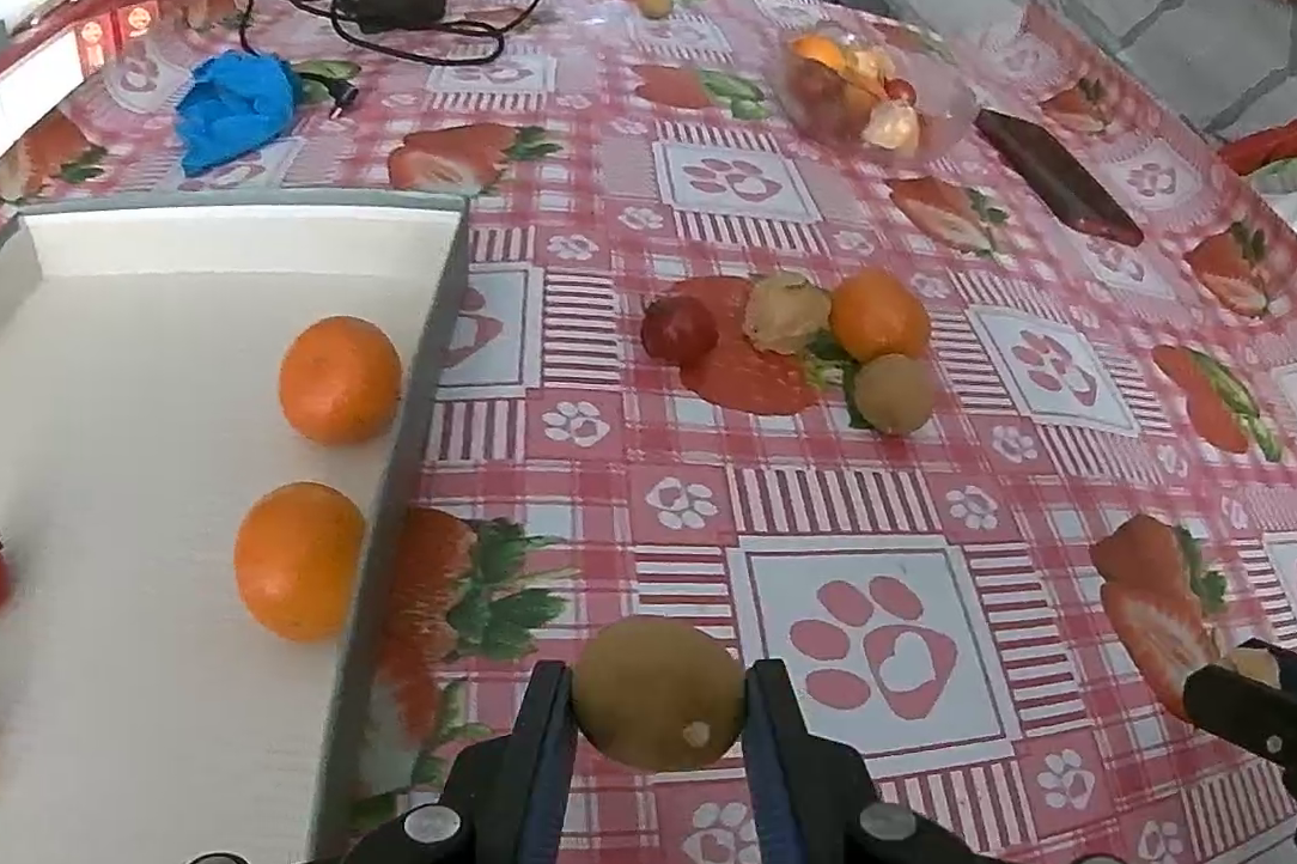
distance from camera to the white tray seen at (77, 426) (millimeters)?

Around 186 mm.

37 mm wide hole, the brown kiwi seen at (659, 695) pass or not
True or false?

True

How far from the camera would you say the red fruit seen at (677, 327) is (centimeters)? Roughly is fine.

I'd say 23 cm.

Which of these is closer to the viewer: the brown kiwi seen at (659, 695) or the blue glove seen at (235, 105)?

The closer one is the brown kiwi.

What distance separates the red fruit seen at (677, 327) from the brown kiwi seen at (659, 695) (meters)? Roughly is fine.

0.15 m

